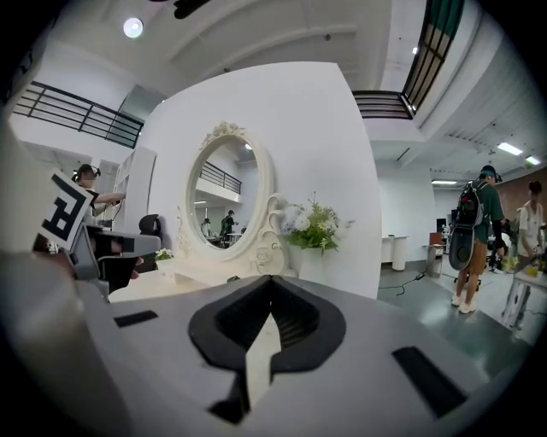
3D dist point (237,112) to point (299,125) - 381 mm
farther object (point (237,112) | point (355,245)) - point (237,112)
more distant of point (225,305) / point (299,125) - point (299,125)
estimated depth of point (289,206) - 483 mm
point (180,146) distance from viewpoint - 758 mm
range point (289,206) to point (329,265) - 267 mm
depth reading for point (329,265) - 433 mm
